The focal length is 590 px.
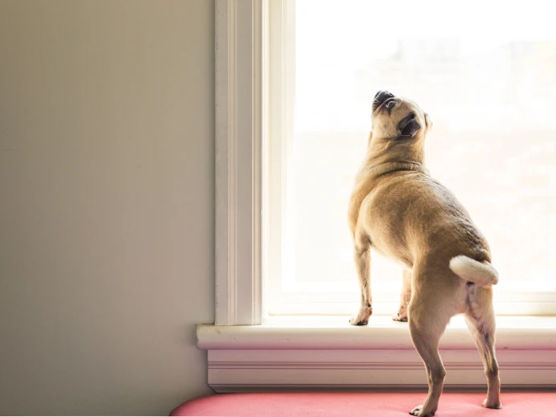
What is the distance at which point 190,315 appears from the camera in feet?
4.36

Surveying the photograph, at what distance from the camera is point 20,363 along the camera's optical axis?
4.34 ft

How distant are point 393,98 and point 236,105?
0.34 meters

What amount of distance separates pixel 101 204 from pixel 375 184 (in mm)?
608

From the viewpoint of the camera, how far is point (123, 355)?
1329 mm

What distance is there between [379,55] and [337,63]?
107mm

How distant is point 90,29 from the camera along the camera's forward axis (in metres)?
1.31

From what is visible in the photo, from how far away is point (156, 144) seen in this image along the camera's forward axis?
1.32 metres

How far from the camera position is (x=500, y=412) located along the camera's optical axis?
1093mm

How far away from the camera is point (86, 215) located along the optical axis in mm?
1317

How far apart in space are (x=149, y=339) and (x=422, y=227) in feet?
2.18

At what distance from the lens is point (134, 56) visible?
1.32m

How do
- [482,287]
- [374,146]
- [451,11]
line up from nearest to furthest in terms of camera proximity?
1. [482,287]
2. [374,146]
3. [451,11]

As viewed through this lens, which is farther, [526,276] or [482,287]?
[526,276]

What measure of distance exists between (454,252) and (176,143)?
65 cm

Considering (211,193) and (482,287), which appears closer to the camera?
(482,287)

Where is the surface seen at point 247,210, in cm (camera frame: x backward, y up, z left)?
(-131, 0, 7)

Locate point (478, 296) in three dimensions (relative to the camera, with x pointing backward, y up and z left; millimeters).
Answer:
(-1042, -156, -355)

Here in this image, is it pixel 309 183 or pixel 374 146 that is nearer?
pixel 374 146

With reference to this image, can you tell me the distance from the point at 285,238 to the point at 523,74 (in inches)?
28.9

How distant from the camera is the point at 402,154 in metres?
1.22

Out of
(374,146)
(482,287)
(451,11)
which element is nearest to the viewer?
(482,287)

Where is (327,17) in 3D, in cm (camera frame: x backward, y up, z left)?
(-150, 49, -13)
